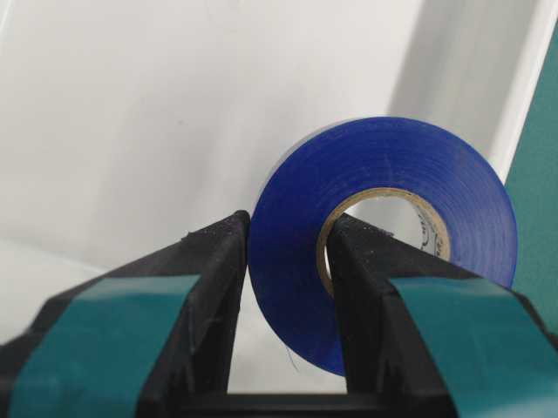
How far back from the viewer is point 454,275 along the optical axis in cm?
9.4

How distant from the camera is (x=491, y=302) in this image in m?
0.078

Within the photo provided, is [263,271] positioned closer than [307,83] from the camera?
Yes

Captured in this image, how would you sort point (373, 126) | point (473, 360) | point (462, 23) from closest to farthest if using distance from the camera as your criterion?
point (473, 360), point (373, 126), point (462, 23)

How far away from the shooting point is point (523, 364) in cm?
6.5

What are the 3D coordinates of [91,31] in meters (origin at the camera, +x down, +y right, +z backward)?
(-0.070, -0.073, -0.224)

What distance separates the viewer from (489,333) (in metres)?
0.072

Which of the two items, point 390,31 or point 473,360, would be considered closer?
point 473,360

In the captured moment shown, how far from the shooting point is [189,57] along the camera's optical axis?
0.225m

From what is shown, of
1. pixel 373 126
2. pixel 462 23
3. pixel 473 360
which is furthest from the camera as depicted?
pixel 462 23

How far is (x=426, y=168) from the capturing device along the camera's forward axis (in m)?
0.132

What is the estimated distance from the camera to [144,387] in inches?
2.54

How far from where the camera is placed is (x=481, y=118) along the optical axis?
19.8cm

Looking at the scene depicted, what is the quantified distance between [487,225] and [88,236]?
0.518ft

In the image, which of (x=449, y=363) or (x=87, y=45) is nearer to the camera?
(x=449, y=363)

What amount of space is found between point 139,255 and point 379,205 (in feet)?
0.328

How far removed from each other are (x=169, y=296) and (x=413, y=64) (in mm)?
176

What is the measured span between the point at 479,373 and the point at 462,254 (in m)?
0.072

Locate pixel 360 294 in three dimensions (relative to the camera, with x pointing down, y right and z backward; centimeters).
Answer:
(1.6, 1.6, -10.0)

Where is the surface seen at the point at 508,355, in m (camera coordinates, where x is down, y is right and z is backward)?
(0.018, 0.029, -0.067)

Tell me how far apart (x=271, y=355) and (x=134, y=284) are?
0.440 ft

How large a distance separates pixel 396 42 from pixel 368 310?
16.0 centimetres

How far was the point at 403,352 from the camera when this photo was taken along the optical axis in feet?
0.235
